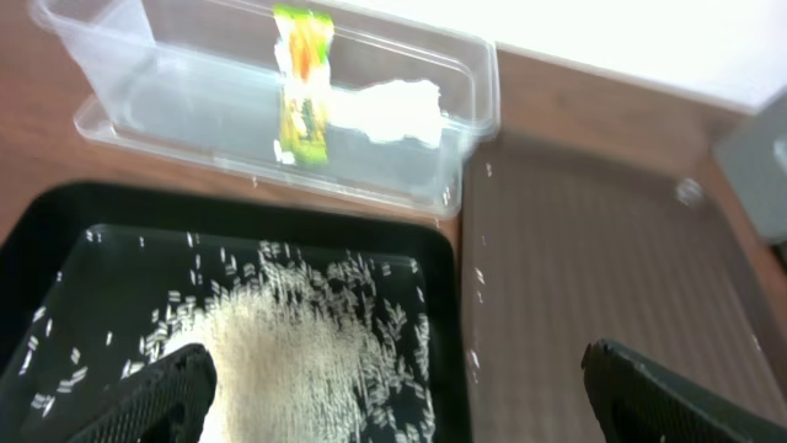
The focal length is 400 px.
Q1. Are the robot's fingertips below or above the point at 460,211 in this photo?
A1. The robot's fingertips appear below the point at 460,211 in the photo.

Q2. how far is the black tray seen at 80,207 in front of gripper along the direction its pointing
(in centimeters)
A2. The black tray seen at 80,207 is 17.1 centimeters ahead.

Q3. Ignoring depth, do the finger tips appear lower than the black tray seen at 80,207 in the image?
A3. Yes.

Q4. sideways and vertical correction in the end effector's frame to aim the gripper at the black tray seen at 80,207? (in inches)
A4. Go 8.3 inches to the left and 1.4 inches down.

